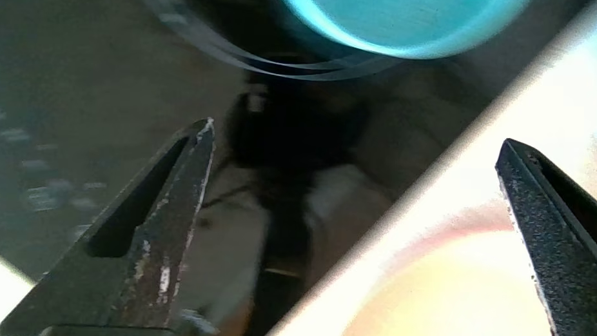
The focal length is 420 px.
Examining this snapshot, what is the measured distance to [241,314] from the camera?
9.78 inches

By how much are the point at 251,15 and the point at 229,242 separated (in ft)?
0.404

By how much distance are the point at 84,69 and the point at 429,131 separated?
0.186 m

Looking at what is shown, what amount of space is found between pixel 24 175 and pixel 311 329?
0.179 metres

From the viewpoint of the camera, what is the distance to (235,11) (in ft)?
0.693

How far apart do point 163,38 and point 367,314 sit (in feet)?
0.614

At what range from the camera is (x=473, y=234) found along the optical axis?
9.61 inches

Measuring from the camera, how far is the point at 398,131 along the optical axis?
0.233 meters

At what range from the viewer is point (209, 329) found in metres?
0.249

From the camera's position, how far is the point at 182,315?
24.5 centimetres

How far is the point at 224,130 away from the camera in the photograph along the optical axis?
0.224 m

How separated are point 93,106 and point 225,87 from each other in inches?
2.65

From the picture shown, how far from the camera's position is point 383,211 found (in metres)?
0.242

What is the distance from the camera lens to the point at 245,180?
231 mm

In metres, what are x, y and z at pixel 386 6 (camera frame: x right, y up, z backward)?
(0.044, 0.080, -0.204)

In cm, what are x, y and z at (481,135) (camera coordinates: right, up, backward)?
(10.6, 1.9, -23.8)

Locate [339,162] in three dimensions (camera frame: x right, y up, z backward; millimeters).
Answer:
(23, 3, -233)

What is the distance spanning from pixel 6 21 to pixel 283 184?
158 mm
